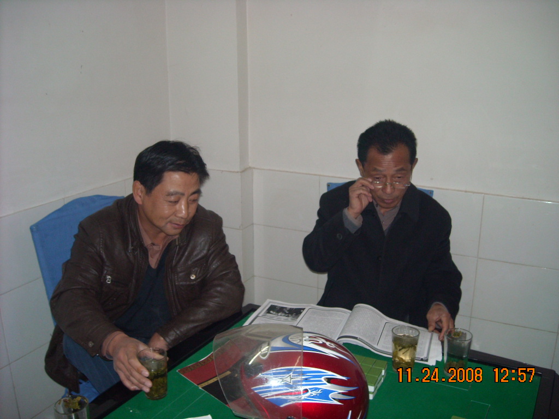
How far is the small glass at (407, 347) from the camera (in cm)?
151.4
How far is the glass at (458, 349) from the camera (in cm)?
149.4
